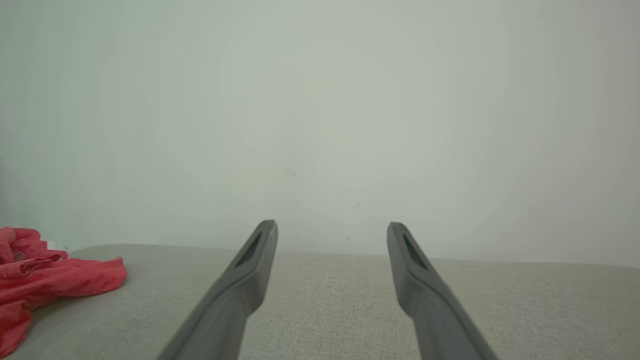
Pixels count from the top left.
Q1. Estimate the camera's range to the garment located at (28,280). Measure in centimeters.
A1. I'd say 33 cm.

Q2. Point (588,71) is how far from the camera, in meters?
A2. Roughly 0.47 m.

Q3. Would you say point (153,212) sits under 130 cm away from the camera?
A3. Yes.

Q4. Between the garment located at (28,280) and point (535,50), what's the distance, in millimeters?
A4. Roughly 845 mm.

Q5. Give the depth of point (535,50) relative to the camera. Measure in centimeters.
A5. 49 cm.

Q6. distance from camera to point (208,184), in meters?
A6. About 0.73 m.

